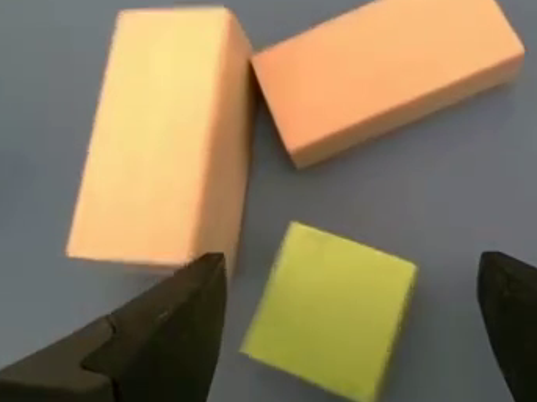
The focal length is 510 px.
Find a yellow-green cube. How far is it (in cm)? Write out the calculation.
Pixel: (331, 312)
Edge pixels: (306, 380), (360, 243)
Size in pixels = sqrt((360 - 306)**2 + (380 - 243)**2) = 147 px
Real size ~ 2.7 cm
Depth = focal length * real size / size in pixels = 510 * 2.7 / 147 = 9.4 cm
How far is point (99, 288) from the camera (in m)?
0.133
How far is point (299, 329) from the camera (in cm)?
9.6
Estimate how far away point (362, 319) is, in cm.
9.5
